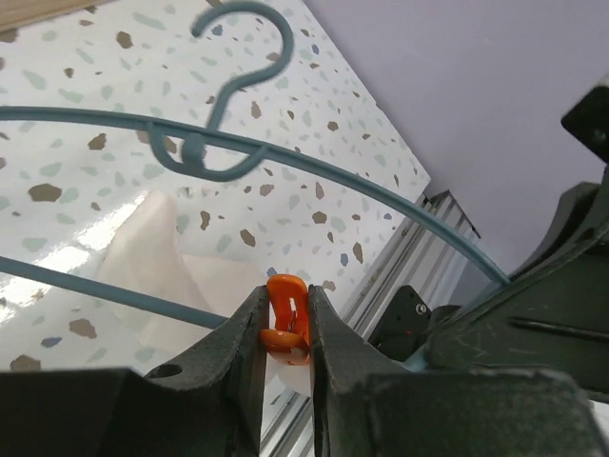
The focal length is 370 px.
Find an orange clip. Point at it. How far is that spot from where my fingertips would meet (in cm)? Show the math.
Where the fingertips would meet: at (290, 293), depth ≈ 14.8 cm
Orange clip: at (286, 342), depth ≈ 13.6 cm
Forward = object depth - fingertip depth = 13.6 - 14.8 = -1.2 cm
Right of the fingertips ≈ -0.1 cm
Down from the fingertips ≈ 1.6 cm
Total distance = √(forward² + right² + down²) = √((-1.2)² + (-0.1)² + 1.6²) = 2.0 cm
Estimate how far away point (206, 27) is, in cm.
41.7
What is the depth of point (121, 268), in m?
0.308
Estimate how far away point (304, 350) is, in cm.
14.1
